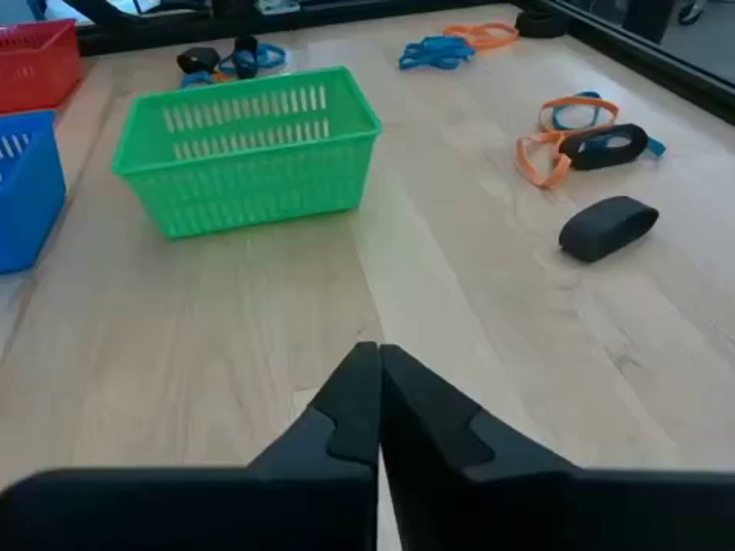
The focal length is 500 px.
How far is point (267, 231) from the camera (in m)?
0.31
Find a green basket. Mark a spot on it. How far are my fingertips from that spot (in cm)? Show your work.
Where the fingertips would meet: at (381, 363), depth: about 10.9 cm
Green basket: at (235, 132), depth: about 36.4 cm
Forward = object depth - fingertip depth = 36.4 - 10.9 = 25.5 cm
Right of the fingertips: about -8.3 cm
Down from the fingertips: about -12.7 cm
Total distance = sqrt(forward^2 + right^2 + down^2) = sqrt(25.5^2 + (-8.3)^2 + (-12.7)^2) = 29.7 cm
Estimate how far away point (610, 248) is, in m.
0.27
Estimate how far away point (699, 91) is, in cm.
39.2
